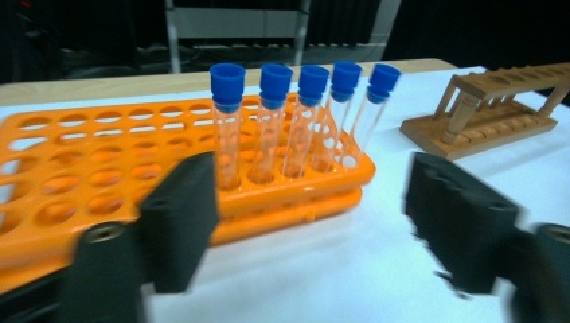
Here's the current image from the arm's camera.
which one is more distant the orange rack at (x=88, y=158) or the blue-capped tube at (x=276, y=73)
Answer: the orange rack
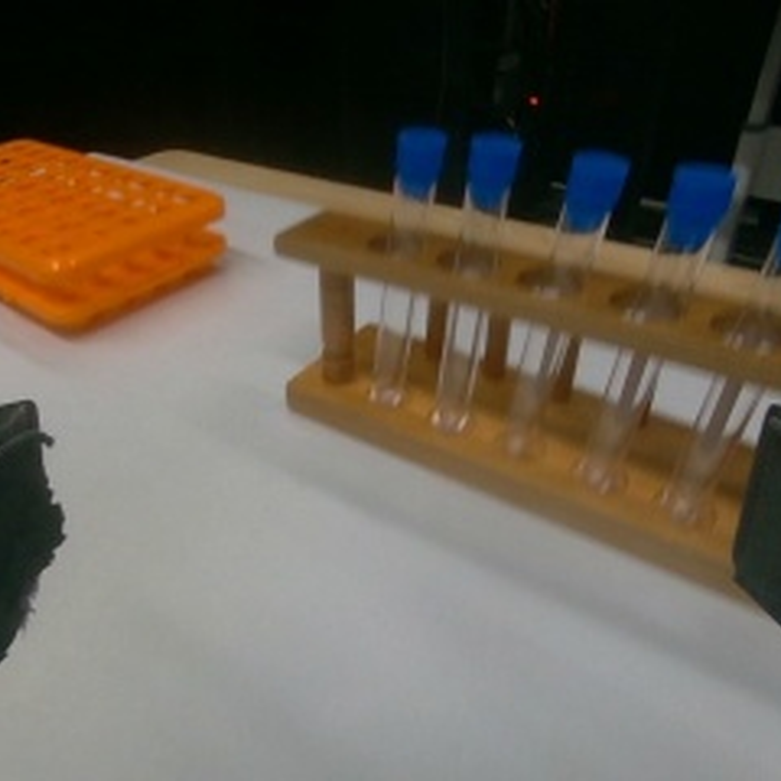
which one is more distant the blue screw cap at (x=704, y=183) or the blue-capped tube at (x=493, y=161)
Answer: the blue-capped tube
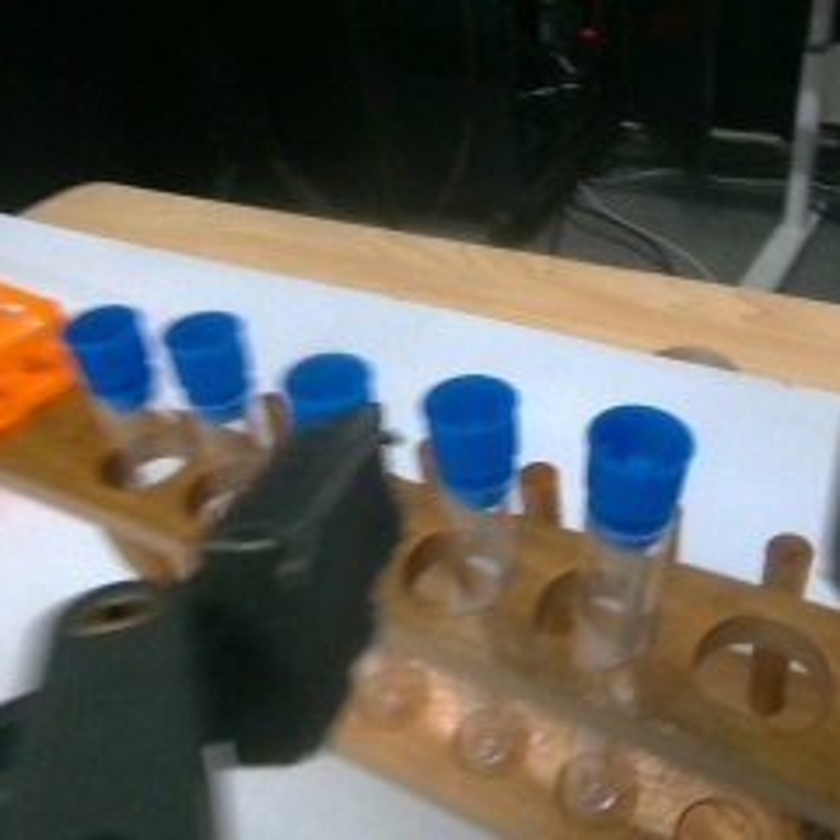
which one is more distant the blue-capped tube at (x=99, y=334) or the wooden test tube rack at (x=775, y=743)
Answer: the blue-capped tube
